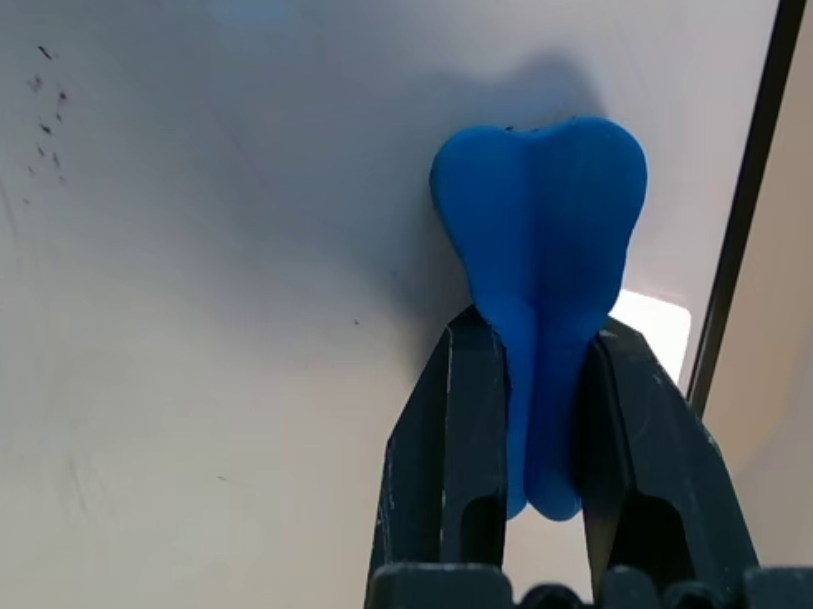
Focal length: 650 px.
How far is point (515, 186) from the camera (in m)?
0.103
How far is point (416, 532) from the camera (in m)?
0.075
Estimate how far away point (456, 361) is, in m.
0.098
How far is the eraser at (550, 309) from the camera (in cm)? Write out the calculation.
True span ≈ 6.7 cm
Opposite edges: (535, 130), (568, 519)
Span in the image = √((568 - 535)² + (519 - 130)²) = 390 px
Distance = focal length × true span / span in the image = 650 × 6.7 / 390 = 11.2 cm
